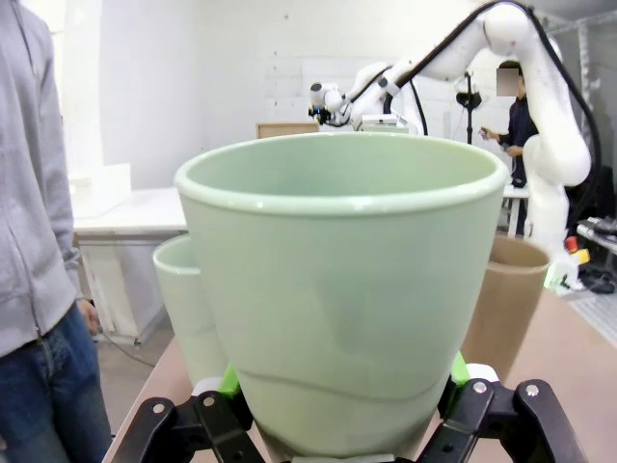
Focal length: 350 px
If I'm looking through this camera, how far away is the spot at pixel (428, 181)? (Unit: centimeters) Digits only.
10.6

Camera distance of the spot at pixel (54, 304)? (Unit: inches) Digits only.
17.8

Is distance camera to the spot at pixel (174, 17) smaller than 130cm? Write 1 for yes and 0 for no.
0

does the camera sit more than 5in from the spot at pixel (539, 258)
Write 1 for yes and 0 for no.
1

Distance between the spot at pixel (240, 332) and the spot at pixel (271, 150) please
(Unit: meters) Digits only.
0.063

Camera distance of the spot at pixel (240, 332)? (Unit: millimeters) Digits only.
73

